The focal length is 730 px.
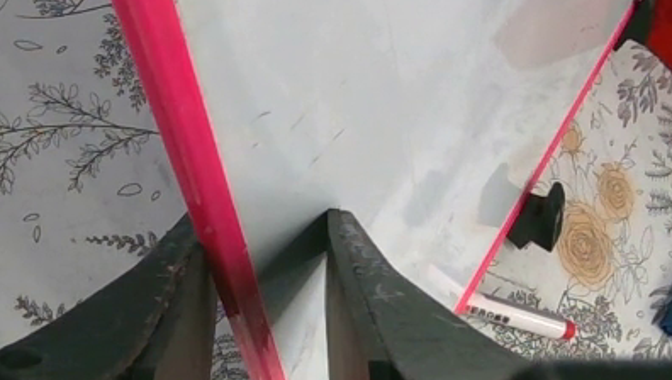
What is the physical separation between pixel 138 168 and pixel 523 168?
15.3cm

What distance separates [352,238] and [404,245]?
0.248ft

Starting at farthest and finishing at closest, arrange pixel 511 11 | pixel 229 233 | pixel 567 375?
pixel 511 11 → pixel 229 233 → pixel 567 375

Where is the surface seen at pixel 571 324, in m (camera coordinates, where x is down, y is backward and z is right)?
(0.058, -0.331, 0.101)

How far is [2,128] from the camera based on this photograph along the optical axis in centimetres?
22.4

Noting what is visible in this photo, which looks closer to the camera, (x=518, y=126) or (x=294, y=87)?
(x=294, y=87)

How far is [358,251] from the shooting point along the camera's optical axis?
0.12 meters

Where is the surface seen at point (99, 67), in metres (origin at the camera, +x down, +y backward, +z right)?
(-0.043, -0.247, -0.083)

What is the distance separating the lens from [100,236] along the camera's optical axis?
234 mm

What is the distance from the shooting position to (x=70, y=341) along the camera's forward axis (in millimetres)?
79

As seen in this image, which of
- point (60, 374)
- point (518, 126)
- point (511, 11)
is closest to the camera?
point (60, 374)

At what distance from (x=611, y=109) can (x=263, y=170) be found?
0.33m

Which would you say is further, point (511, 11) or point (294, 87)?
point (511, 11)

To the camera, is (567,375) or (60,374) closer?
(567,375)

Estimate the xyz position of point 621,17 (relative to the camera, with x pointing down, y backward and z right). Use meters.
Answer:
(-0.090, -0.385, 0.148)

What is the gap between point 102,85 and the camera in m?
0.25

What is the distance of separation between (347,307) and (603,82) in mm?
348

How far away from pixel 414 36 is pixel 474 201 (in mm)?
109

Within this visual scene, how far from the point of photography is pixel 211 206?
0.11m

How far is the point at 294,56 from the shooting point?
112 mm

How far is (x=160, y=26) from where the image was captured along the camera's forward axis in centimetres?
8.3

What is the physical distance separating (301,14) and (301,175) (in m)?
0.03

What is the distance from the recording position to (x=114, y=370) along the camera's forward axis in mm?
67
